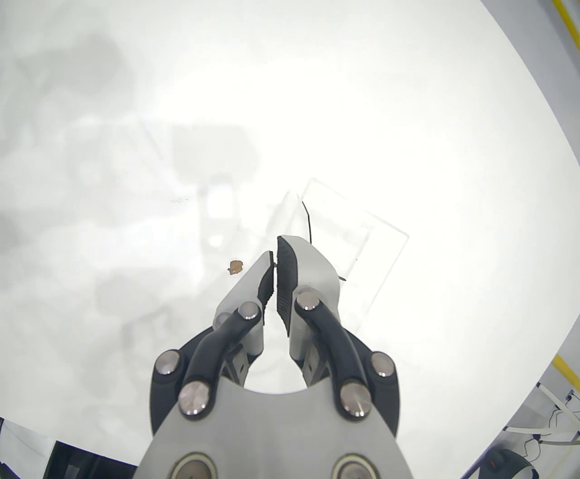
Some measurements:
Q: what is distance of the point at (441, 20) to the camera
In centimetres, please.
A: Estimated at 18.9 cm.
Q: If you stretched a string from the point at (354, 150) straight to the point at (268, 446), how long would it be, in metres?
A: ~0.209 m
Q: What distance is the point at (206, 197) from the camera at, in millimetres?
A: Around 180 mm.
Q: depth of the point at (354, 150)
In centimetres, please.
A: Roughly 19.8 cm.
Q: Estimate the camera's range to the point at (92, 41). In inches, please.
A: The point at (92, 41) sits about 5.5 in away.
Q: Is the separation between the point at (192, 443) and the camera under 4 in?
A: yep
